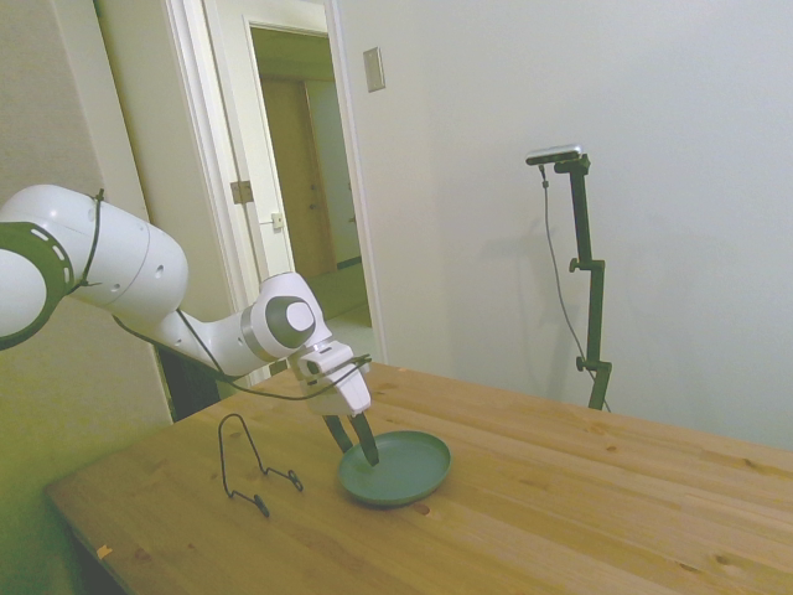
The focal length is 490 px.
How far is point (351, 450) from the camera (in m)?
0.882
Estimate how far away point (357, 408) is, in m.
0.758
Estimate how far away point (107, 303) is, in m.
0.528
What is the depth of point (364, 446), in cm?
79.8
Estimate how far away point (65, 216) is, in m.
0.463
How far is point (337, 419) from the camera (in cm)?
88.2
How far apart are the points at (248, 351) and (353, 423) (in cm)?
20.7
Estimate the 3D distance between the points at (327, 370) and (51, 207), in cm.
42.2
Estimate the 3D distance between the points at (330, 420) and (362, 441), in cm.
10.3
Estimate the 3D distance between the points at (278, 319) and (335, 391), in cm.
16.1
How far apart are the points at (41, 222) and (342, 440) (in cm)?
58.6
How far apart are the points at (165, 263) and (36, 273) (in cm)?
15.3
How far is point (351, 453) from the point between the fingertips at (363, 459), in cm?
4.1
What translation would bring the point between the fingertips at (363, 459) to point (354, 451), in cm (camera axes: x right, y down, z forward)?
-1.8, -0.1, 3.7
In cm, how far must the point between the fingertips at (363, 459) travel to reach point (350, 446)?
4.5
